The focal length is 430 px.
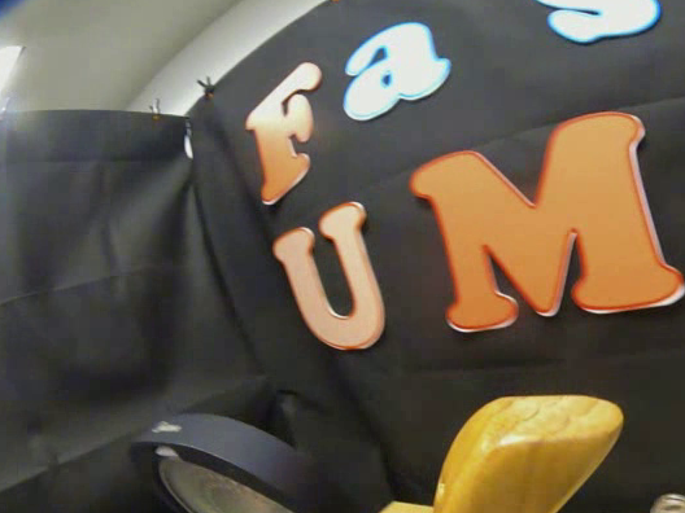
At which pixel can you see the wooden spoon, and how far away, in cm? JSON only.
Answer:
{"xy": [515, 498], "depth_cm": 6.6}

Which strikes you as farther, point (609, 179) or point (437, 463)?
point (437, 463)

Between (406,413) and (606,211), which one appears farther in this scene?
(406,413)

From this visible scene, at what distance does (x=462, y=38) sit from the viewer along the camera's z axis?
24.59 inches

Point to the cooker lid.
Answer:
(256, 498)

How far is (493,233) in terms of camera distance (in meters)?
0.600

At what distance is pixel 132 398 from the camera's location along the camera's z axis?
908 mm

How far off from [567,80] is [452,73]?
199 mm

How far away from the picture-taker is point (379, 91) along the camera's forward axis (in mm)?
750

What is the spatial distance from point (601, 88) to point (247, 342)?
1079 millimetres

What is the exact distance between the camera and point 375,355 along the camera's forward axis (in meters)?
0.828

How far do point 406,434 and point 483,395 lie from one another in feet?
0.814

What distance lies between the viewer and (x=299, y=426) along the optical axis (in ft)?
3.573

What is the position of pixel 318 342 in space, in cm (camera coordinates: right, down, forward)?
(-6.2, 23.2, 99.6)

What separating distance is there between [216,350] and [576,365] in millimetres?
907

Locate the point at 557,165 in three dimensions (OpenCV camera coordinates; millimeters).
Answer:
(290, -160, 527)

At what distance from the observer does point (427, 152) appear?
2.233 ft

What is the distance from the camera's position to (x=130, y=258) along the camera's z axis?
1009mm

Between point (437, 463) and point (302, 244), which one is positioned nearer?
point (437, 463)
